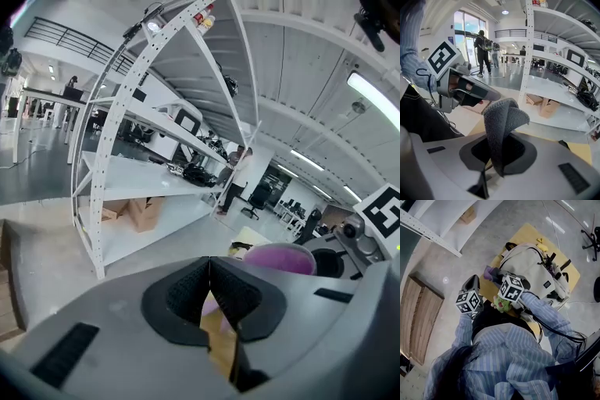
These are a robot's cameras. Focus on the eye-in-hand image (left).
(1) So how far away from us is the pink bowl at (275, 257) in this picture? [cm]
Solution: Close to 10.2 cm.
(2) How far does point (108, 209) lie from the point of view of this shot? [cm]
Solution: It's 80.3 cm away.
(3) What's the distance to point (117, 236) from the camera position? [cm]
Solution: Looks like 79.5 cm.
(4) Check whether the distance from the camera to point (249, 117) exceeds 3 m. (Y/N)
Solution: N.
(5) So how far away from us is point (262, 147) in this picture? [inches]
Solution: Depth: 184.8 in.
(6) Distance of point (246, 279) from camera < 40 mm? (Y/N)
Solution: N.
